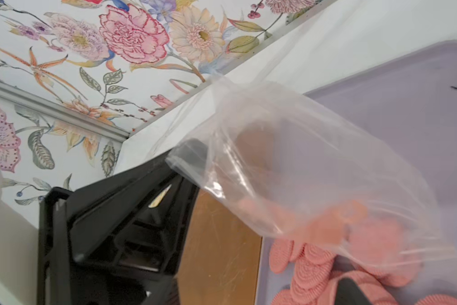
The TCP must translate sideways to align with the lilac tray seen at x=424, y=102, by 5.7 inches right.
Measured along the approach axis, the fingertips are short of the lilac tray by 7.2 inches.
